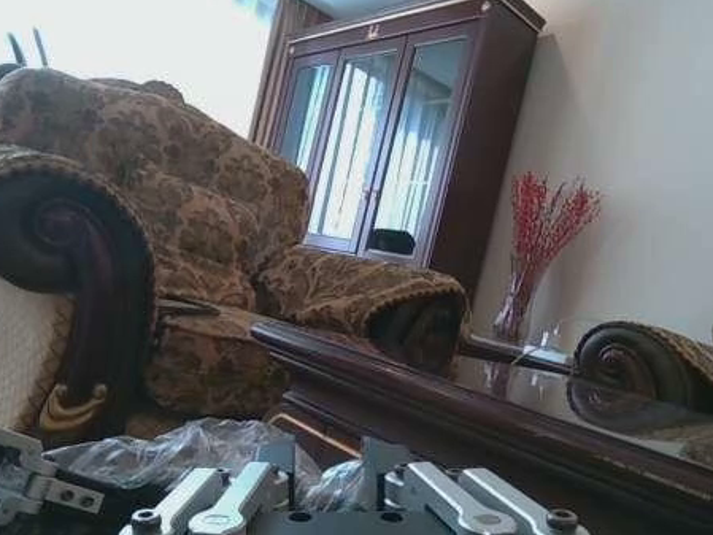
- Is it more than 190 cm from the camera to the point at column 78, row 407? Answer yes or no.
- No.
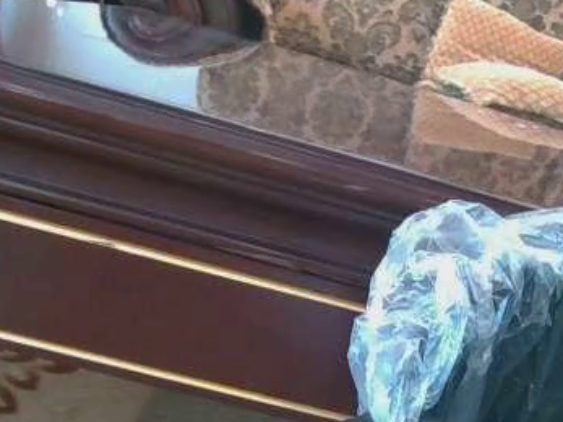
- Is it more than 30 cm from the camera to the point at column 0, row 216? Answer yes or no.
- Yes.
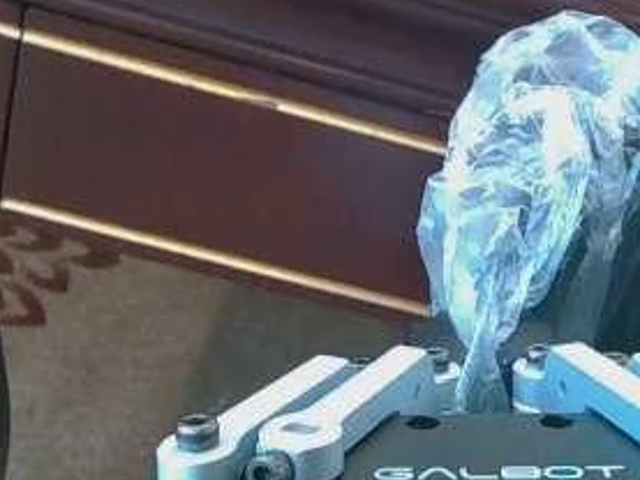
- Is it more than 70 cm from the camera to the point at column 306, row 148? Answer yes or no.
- No.
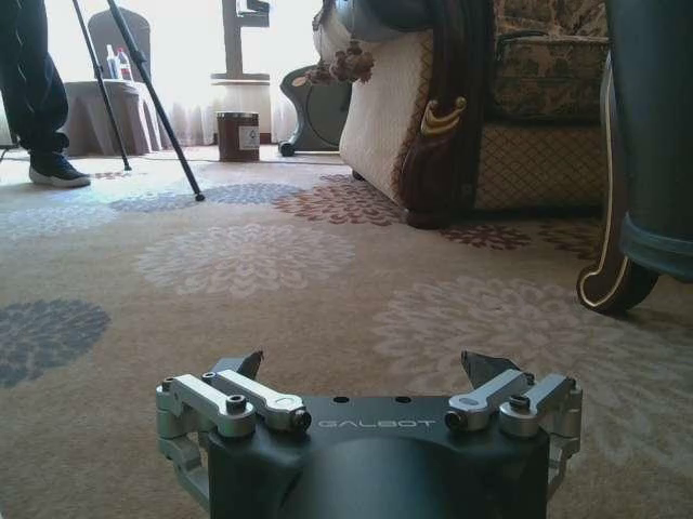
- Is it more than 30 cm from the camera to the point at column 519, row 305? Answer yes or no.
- Yes.
